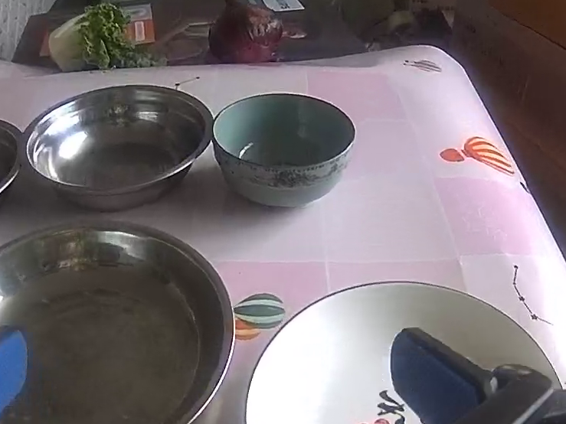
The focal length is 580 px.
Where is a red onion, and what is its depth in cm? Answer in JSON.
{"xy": [247, 34], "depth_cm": 73.8}
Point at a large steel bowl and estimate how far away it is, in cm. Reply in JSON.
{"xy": [115, 148], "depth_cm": 54.2}
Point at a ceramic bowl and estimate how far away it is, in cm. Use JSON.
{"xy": [281, 148], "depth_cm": 50.5}
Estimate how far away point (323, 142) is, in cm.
48.4
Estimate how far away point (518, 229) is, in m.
0.427
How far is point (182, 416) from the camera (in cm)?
28.7
